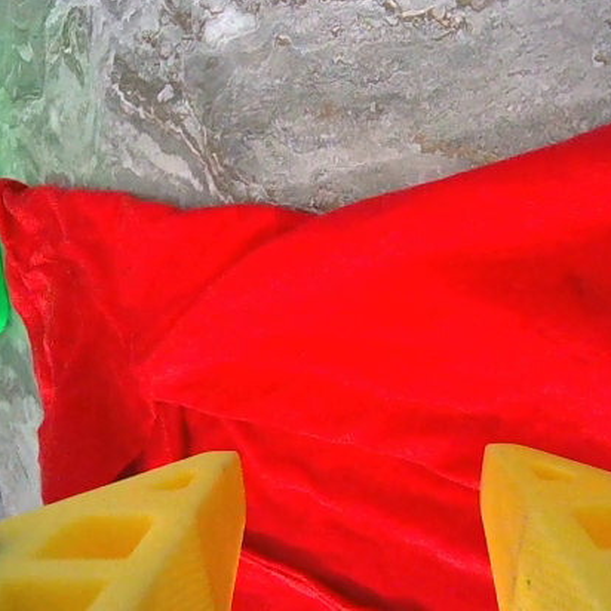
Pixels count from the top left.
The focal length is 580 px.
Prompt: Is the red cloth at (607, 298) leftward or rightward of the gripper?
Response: Right.

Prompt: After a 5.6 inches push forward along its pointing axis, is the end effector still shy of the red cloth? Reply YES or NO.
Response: NO.

